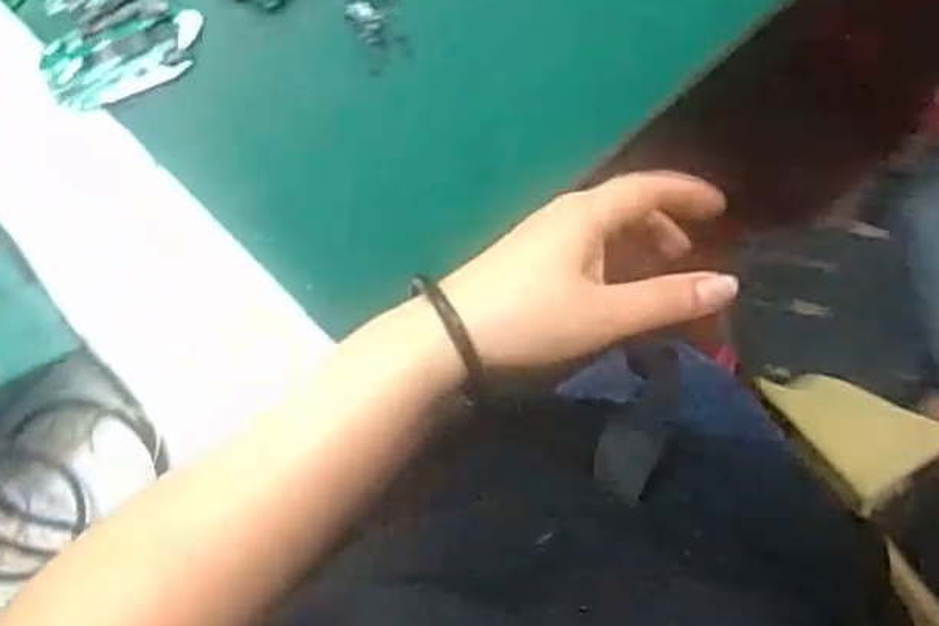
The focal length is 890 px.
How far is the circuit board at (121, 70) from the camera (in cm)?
52.2
